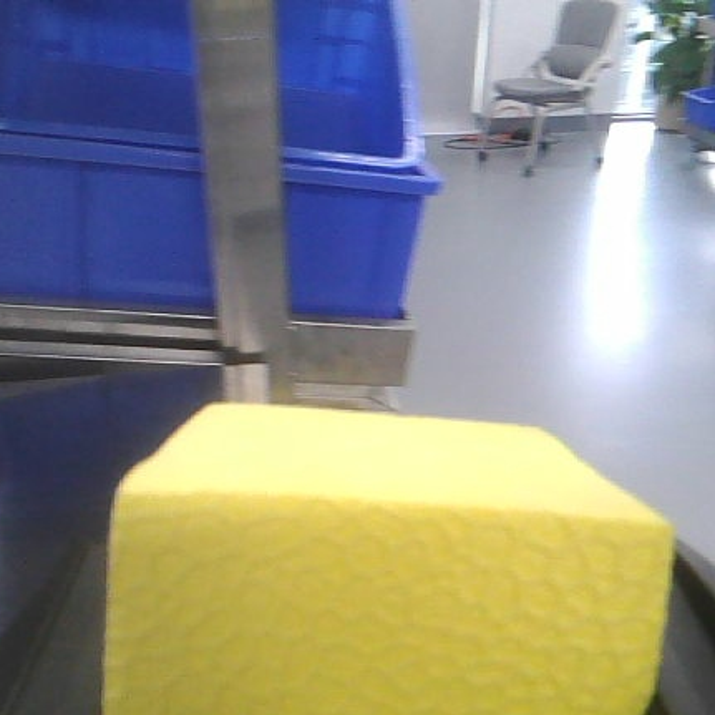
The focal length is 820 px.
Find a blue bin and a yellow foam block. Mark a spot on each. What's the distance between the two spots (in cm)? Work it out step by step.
Blue bin: at (34, 214), depth ≈ 72.4 cm
Yellow foam block: at (365, 604), depth ≈ 7.9 cm
Difference in the image plane ≈ 33.3 cm
Depth difference = 72.4 - 7.9 = 64.5 cm
Distance = sqrt(difference in the image plane^2 + depth difference^2) = sqrt(33.3^2 + 64.5^2) = 72.6 cm
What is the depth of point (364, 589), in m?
0.079
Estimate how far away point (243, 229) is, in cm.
66.6
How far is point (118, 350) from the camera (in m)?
0.730
